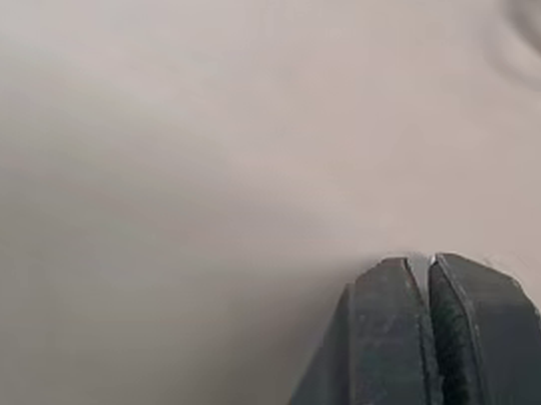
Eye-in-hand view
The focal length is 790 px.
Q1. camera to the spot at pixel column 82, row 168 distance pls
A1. It's roughly 111 mm from the lens.

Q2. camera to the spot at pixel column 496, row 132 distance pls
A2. It's roughly 123 mm from the lens.

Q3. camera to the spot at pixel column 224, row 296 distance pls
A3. It's roughly 104 mm from the lens.

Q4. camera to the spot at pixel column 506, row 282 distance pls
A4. It's roughly 92 mm from the lens.

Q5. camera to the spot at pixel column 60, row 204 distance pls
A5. It's roughly 109 mm from the lens.

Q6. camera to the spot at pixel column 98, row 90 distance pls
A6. It's roughly 117 mm from the lens.

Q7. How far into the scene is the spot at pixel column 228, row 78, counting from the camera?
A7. Roughly 119 mm from the viewpoint.

